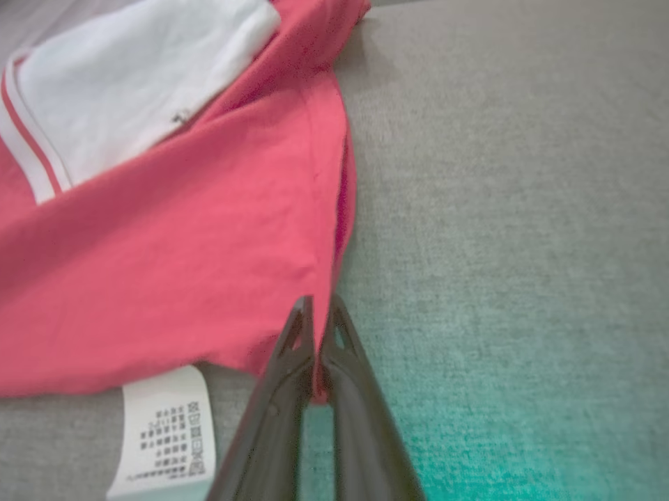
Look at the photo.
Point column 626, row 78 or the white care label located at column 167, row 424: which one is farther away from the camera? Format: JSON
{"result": "point column 626, row 78"}
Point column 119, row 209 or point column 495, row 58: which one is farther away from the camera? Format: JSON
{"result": "point column 495, row 58"}
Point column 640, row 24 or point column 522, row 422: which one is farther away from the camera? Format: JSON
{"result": "point column 640, row 24"}
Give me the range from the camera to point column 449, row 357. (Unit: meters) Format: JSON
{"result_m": 0.095}
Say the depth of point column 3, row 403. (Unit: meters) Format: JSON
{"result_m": 0.096}
